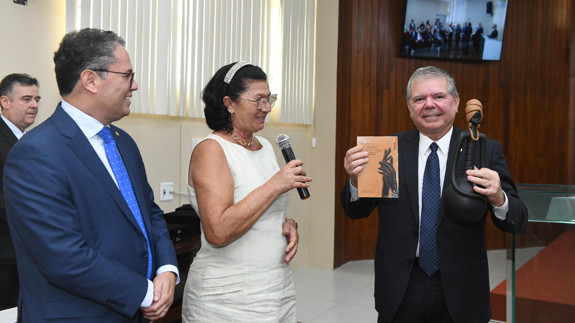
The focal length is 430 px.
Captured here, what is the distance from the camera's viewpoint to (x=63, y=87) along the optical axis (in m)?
1.44

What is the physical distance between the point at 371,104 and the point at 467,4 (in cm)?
201

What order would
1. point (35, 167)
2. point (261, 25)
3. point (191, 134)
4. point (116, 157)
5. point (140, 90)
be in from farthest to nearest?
1. point (261, 25)
2. point (191, 134)
3. point (140, 90)
4. point (116, 157)
5. point (35, 167)

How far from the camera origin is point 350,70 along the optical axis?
566 centimetres

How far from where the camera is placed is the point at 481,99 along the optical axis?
20.9 ft

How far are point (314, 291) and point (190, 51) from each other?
280cm

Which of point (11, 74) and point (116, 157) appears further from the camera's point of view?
point (11, 74)

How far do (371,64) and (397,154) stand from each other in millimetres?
4364

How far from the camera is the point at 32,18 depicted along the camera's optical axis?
2.50 metres

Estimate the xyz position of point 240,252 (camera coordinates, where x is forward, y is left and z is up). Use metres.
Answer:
(1.73, 0.19, -0.37)

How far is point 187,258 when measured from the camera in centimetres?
295

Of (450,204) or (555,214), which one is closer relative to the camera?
(450,204)

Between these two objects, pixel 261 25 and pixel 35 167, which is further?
pixel 261 25

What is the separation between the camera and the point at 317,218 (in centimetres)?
548

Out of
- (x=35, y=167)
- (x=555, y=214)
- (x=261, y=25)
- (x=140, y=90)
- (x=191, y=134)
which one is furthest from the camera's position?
(x=261, y=25)

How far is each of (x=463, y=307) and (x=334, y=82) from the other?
4.02 m

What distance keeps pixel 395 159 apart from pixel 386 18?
4.73m

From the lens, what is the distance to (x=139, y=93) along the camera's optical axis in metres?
3.09

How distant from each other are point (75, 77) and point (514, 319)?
7.77 feet

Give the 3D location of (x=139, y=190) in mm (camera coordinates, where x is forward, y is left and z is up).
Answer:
(1578, 547, -107)

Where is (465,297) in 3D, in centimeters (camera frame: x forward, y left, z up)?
(173, -72, -55)

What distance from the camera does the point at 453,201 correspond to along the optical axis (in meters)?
1.53

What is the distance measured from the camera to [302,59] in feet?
17.2
